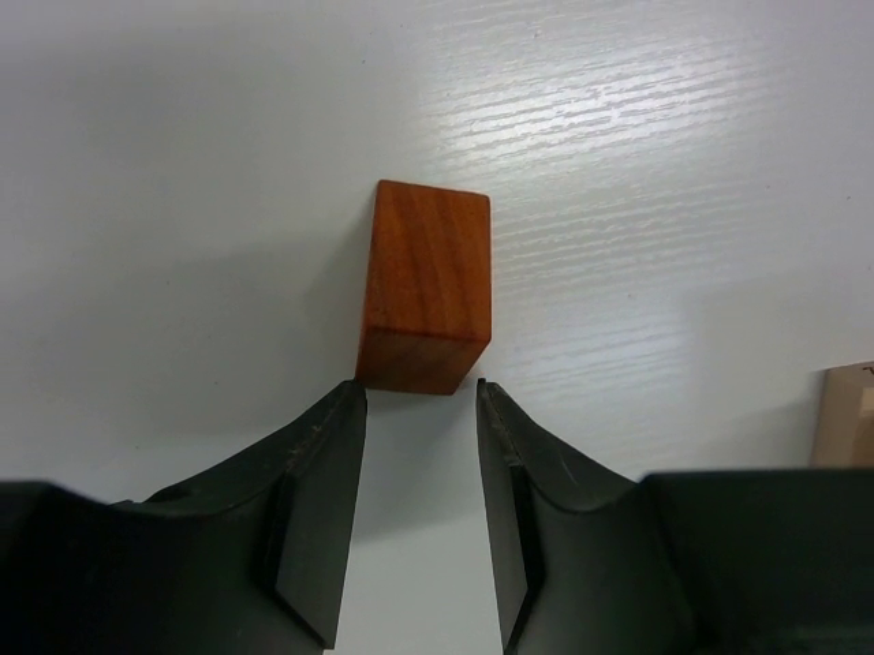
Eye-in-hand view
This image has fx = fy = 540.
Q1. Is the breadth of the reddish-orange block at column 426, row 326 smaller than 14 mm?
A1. no

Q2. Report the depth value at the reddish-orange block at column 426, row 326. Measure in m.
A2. I'd estimate 0.122 m.

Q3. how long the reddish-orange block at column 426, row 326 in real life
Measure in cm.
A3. 5.6 cm.

